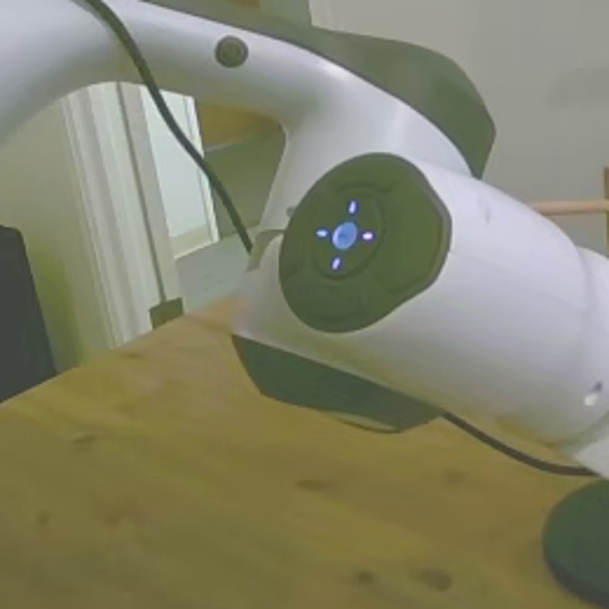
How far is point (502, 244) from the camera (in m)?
0.322
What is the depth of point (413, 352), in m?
0.318
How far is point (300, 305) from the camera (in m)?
0.323
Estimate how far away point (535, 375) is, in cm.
34.0
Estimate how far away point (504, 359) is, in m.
0.329
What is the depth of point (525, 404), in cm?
35.9
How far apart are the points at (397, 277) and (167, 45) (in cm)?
16.3
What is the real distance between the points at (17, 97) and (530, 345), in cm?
22.3
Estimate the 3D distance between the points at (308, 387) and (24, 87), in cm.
16.7
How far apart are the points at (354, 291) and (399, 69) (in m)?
0.144
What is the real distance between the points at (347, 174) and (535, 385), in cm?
10.7
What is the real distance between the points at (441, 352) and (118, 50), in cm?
19.1
